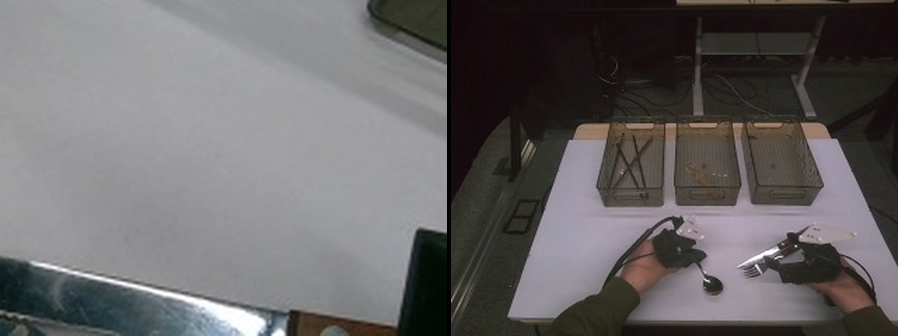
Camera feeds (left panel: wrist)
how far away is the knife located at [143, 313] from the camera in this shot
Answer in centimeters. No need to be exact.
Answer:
13
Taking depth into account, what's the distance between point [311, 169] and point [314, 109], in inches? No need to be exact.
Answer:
1
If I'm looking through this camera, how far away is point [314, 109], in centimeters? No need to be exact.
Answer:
18
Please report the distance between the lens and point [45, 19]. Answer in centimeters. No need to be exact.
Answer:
20
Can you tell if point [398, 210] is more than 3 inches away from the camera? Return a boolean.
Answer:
true
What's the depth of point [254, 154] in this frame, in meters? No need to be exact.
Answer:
0.17
